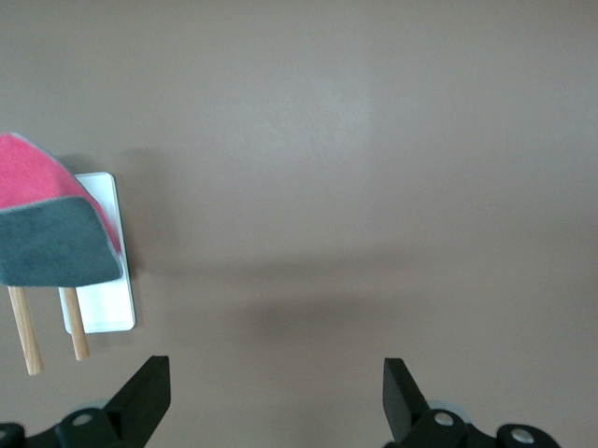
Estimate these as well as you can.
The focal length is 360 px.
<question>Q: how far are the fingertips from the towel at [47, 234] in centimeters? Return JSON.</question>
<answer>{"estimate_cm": 39.1}</answer>
